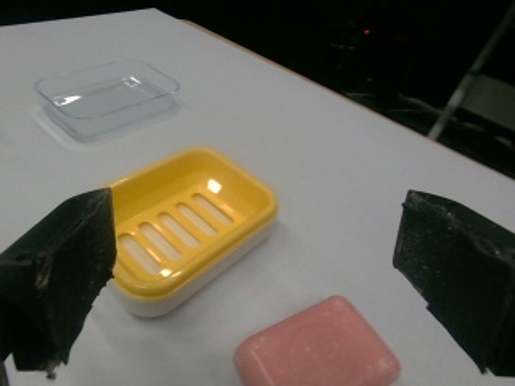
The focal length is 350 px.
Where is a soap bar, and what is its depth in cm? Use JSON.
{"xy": [321, 349], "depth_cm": 18.3}
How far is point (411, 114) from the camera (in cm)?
169.7
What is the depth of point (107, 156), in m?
0.325
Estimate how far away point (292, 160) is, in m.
0.361
